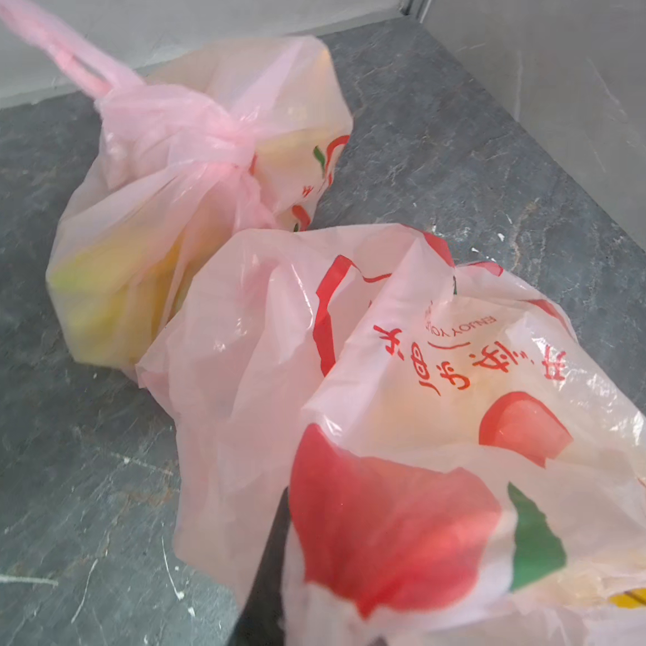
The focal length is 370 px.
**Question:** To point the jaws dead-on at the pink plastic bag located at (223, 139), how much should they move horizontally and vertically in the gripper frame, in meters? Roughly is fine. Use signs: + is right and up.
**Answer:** [-0.05, 0.06]

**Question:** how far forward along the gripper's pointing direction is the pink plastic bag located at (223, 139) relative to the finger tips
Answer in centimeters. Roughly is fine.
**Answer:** 19

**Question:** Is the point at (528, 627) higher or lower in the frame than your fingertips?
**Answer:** lower

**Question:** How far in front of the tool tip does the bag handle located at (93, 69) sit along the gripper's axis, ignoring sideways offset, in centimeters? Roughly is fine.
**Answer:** 21

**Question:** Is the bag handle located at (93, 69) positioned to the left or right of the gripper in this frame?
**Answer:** left

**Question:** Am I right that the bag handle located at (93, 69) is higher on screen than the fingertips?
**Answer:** yes

